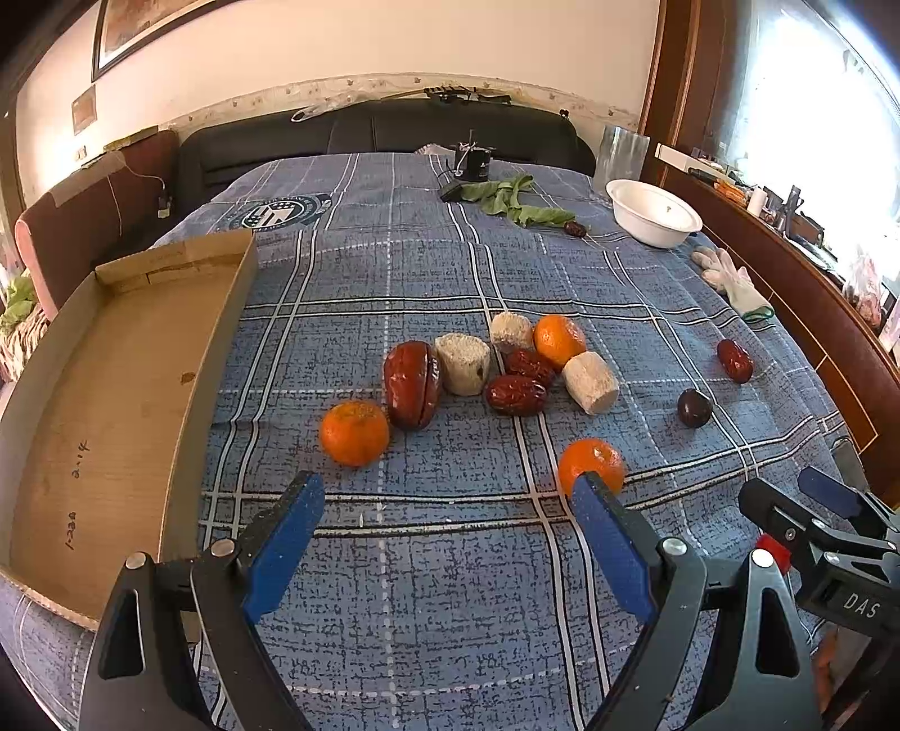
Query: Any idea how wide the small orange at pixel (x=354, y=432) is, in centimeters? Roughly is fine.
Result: Maybe 3 centimetres.
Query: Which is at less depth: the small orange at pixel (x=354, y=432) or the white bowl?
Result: The small orange sits closer.
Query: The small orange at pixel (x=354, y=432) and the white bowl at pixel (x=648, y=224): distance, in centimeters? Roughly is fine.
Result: The distance is about 43 centimetres.
